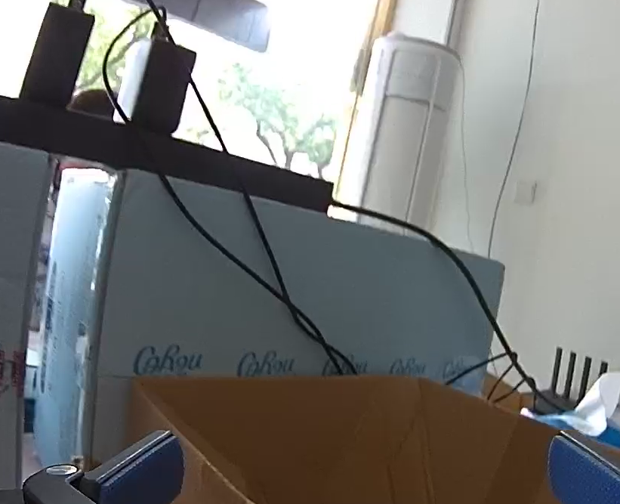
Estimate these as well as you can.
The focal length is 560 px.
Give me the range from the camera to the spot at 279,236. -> Looks like 442 millimeters.
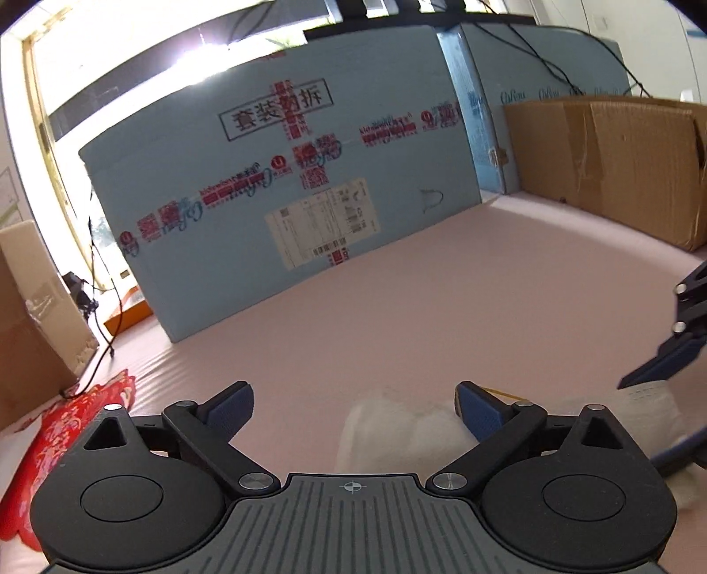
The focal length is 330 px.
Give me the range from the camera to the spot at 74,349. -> Looks like 408 millimeters.
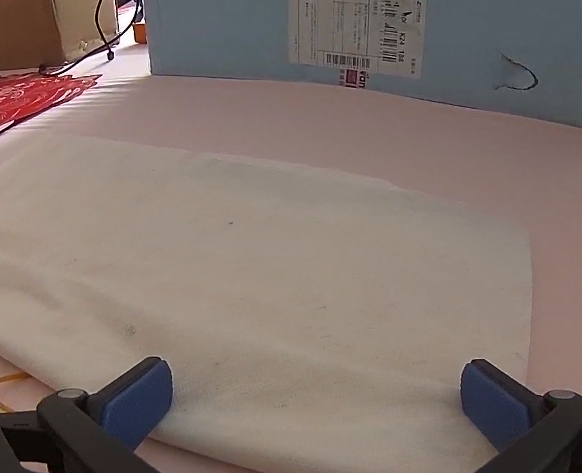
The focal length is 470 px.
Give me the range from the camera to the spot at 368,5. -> Looks like 385 millimeters.
